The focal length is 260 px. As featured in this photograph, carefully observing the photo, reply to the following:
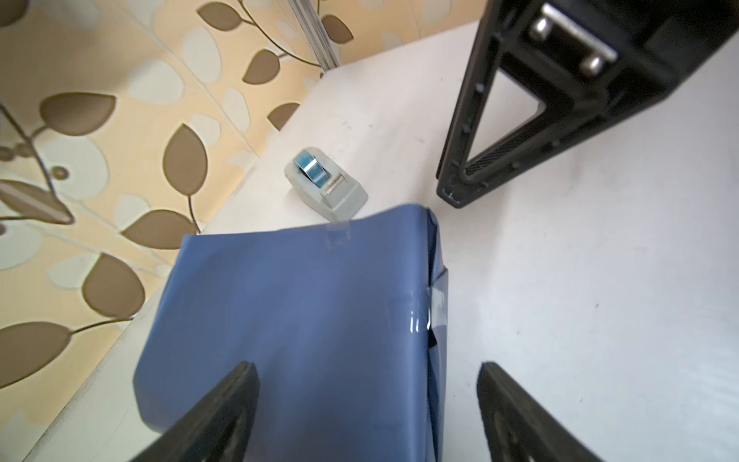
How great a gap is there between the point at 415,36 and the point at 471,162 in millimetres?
563

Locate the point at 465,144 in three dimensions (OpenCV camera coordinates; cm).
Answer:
(4.8, -3.9, 12.8)

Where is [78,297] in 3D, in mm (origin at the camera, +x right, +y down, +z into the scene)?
(-424, 92, 376)

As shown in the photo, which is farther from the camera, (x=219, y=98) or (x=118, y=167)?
(x=219, y=98)

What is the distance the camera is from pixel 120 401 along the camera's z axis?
0.312 metres

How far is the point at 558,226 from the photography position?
0.197 m

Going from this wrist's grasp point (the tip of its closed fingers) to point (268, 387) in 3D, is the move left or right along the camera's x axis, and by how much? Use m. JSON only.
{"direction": "left", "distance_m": 0.061}

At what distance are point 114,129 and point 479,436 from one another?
1.854ft

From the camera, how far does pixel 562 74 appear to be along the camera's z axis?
0.098m

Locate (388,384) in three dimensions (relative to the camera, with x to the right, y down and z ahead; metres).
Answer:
(0.010, 0.069, 0.123)

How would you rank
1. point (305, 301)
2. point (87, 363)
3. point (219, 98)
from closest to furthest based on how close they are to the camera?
point (305, 301)
point (87, 363)
point (219, 98)

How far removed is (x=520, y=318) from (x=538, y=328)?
11mm

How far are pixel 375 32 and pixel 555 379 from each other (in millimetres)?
686

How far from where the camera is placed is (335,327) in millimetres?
150

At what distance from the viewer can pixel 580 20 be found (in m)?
0.087

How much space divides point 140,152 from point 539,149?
0.540 m

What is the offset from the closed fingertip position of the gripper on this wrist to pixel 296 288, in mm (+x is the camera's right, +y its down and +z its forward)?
(-49, -13, 80)

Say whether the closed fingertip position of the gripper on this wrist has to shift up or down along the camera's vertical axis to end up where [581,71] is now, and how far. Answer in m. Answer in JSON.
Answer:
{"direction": "up", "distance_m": 0.106}

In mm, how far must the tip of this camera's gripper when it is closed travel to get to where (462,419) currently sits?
104

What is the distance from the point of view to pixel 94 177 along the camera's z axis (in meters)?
0.375

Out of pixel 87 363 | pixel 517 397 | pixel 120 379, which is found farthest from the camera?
pixel 87 363

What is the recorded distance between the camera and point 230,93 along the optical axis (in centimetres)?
51.7

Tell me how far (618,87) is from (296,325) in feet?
0.613

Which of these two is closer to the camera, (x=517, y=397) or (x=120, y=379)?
(x=517, y=397)

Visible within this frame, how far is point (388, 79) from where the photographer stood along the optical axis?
46.9cm

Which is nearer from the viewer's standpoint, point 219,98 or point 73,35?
point 73,35

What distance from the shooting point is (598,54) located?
89mm
